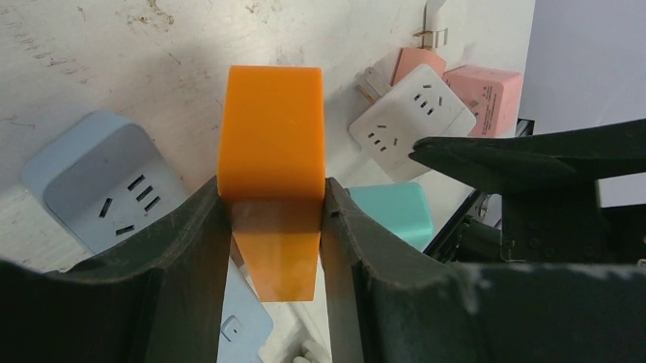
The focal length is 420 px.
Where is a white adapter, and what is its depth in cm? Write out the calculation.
Position in the image: (419, 111)
Edge pixels: (374, 160), (451, 91)
Size in pixels = √((451 − 374)² + (160 − 91)²) = 103 px
Actual size ≈ 7.2 cm
Depth = focal length × actual size / size in pixels = 420 × 7.2 / 103 = 29.4 cm
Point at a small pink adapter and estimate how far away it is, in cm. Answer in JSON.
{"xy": [487, 88], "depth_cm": 38.9}
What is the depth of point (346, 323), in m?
0.076
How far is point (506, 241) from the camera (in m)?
0.234
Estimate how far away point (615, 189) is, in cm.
69.6
